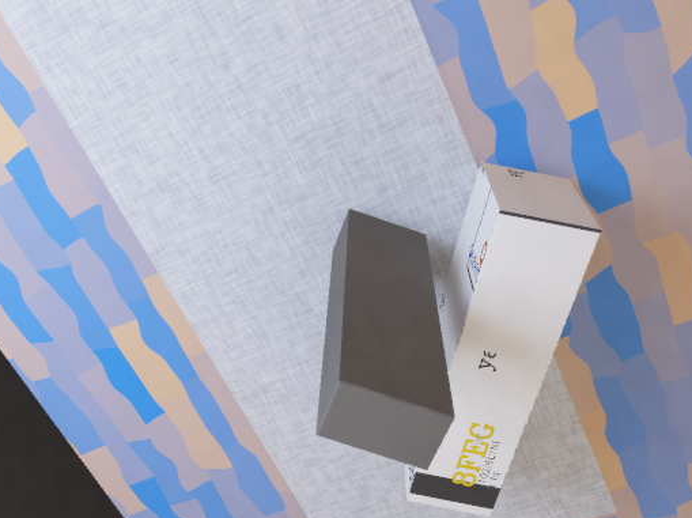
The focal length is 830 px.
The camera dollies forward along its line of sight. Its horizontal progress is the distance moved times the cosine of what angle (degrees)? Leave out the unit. 66
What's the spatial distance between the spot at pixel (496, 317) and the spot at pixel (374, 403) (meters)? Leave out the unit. 0.134
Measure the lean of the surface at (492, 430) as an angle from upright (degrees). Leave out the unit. 90
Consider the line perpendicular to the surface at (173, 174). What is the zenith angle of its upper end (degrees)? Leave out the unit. 0
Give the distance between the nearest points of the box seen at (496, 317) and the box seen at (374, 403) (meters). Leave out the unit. 0.019
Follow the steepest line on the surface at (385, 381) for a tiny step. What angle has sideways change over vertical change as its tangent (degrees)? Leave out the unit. 0
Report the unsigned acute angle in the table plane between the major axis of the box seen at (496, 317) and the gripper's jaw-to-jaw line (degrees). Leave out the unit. 81
